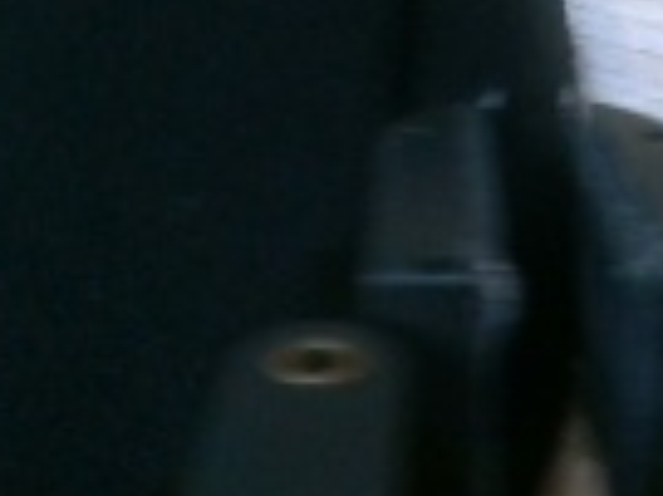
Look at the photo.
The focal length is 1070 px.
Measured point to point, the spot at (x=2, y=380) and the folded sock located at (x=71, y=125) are 2.7 cm apart.
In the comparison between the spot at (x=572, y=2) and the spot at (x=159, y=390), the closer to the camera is the spot at (x=159, y=390).
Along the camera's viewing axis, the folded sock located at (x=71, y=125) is 11.2 cm out.
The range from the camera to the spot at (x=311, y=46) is 10.2 cm.
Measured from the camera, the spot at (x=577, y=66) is 11.4 cm away.
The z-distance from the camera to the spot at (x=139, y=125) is 10.8 cm.
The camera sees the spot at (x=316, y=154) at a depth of 9.9 cm.
